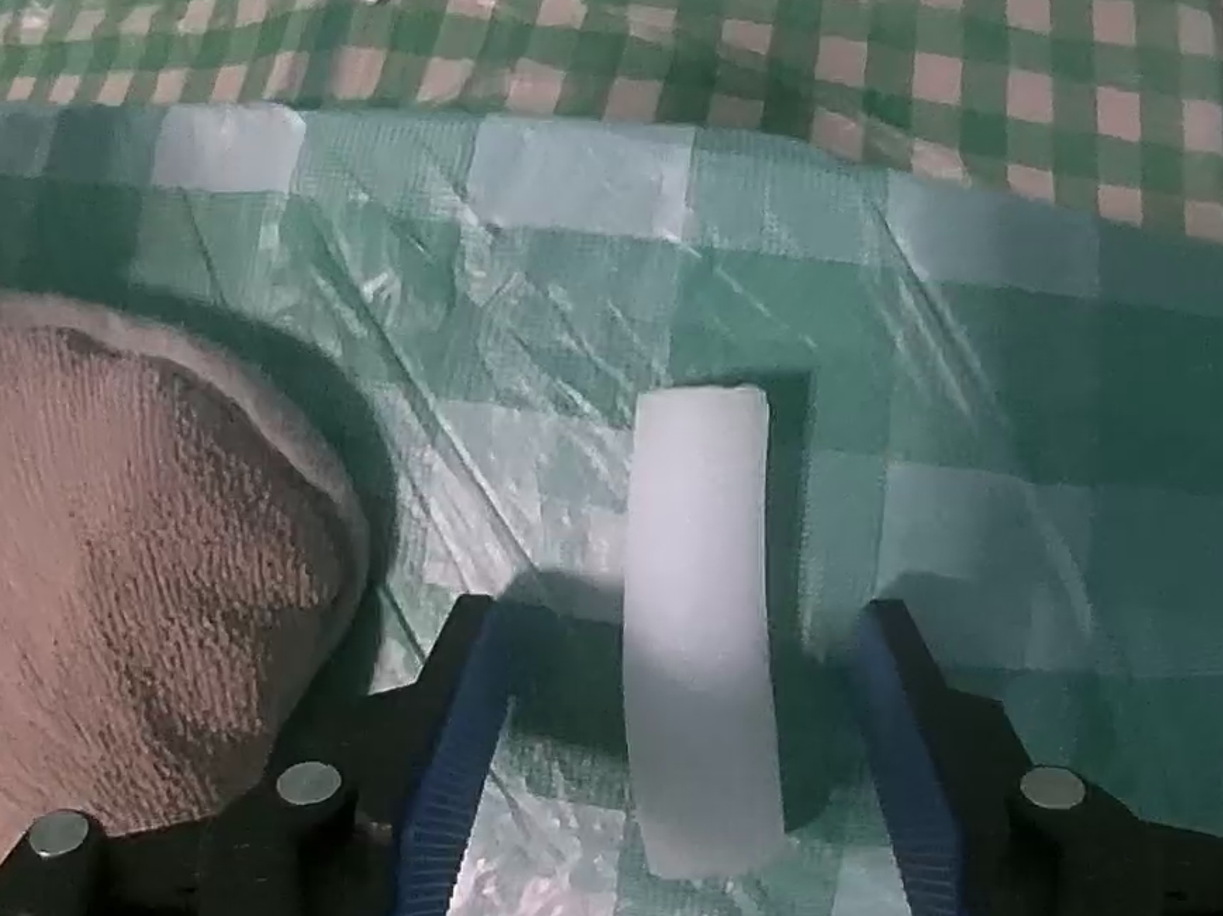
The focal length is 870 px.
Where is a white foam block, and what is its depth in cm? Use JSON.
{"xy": [698, 683], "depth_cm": 11.6}
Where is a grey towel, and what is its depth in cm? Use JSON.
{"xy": [80, 556], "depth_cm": 10.1}
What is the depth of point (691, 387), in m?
0.132
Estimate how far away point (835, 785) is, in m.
0.122
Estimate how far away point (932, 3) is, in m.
0.500
